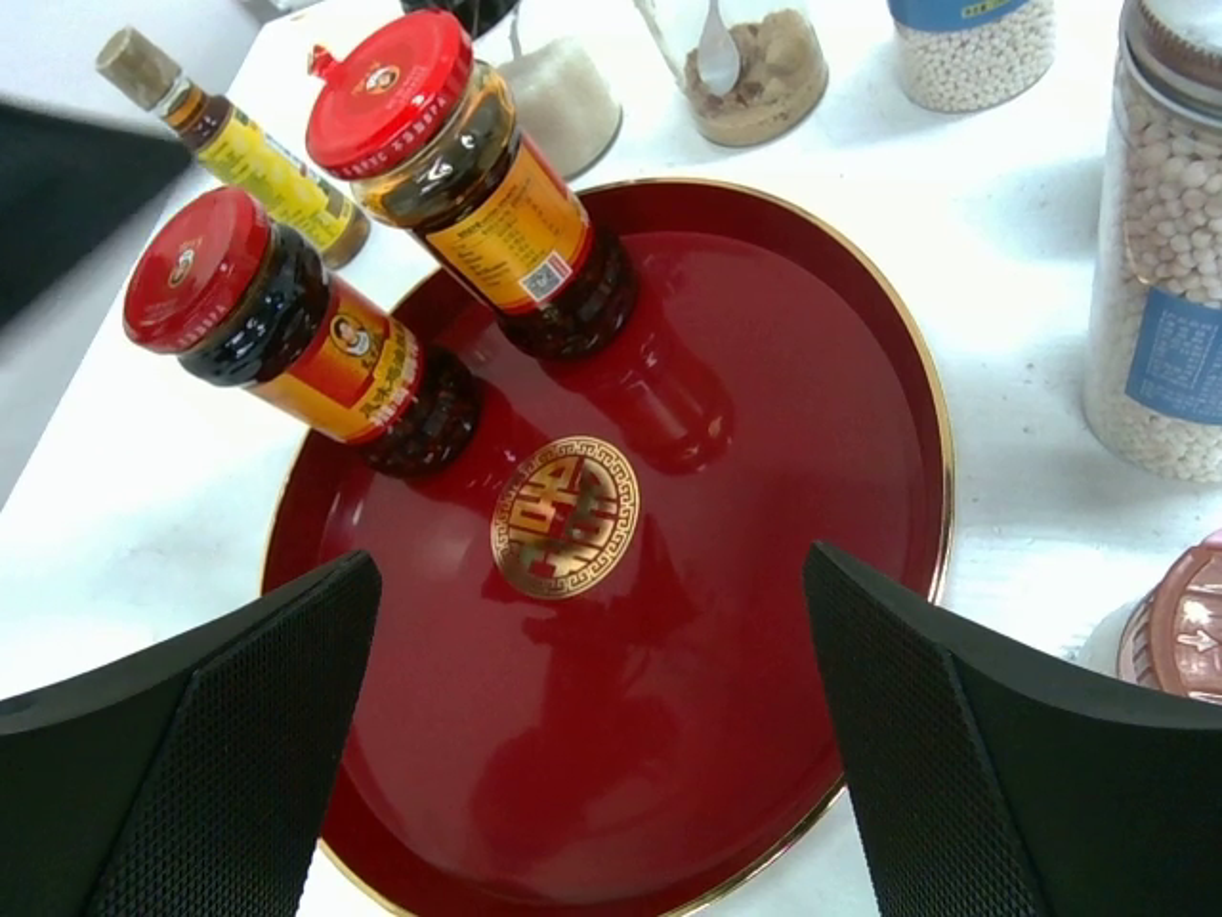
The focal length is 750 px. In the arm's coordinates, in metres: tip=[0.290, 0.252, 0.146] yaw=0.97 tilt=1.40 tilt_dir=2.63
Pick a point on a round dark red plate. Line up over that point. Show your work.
Round dark red plate: pixel (596, 753)
Spot straight below the gripper: (779, 682)
Gap right in the picture ≈ -0.069 m
Gap up in the picture ≈ -0.017 m
Picture right, in the arm's axes = (cos(yaw), sin(yaw)) = (cos(0.97), sin(0.97)) = (0.565, 0.825)
Picture up, in the arm's axes = (-sin(yaw), cos(yaw)) = (-0.825, 0.565)
Move = gap right · picture right + gap up · picture up = -0.069 · (0.565, 0.825) + (-0.017) · (-0.825, 0.565) = (-0.025, -0.067) m
Goal = tip + move = (0.290, 0.252) + (-0.025, -0.067) = (0.265, 0.185) m
Distance to move = √((-0.025)² + (-0.067)²) = 0.072 m
Lined up to begin with (within 0.02 m)? 0.072 ≥ 0.02, so no
